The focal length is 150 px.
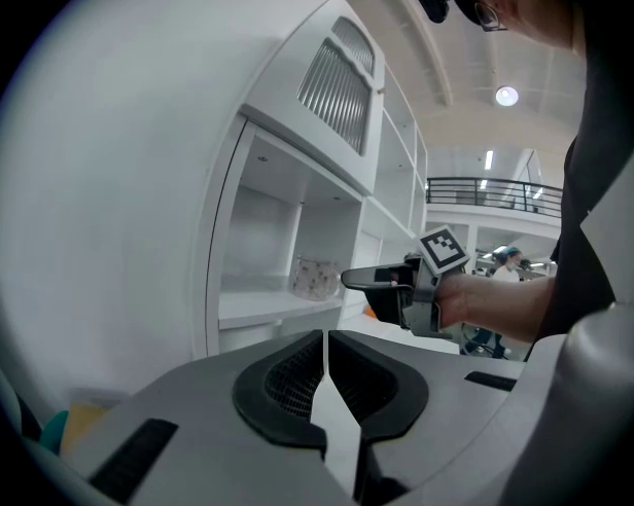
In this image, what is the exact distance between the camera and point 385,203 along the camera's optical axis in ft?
2.275

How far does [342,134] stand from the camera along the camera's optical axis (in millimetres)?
244

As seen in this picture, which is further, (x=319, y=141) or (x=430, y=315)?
(x=319, y=141)

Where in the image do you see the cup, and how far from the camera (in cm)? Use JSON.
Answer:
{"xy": [316, 279], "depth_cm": 31.3}

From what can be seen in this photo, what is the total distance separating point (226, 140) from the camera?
138mm

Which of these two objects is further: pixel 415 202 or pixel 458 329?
pixel 415 202

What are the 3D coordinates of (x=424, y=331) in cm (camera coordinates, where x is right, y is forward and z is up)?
(14.7, 17.4, -10.9)

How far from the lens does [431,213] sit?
3.269m

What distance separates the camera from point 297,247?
0.475 m

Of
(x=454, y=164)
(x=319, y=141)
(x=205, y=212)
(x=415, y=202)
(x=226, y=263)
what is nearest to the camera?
(x=205, y=212)

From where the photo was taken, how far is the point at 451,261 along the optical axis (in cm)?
16.7

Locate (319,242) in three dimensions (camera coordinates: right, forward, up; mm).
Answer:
(7, 413, 29)

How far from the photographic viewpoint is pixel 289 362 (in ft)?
0.221

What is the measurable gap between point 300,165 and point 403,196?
23.65 inches

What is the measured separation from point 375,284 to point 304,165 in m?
0.214

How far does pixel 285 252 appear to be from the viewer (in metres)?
0.499

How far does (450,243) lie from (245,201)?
44.7cm

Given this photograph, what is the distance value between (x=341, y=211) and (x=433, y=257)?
245 millimetres
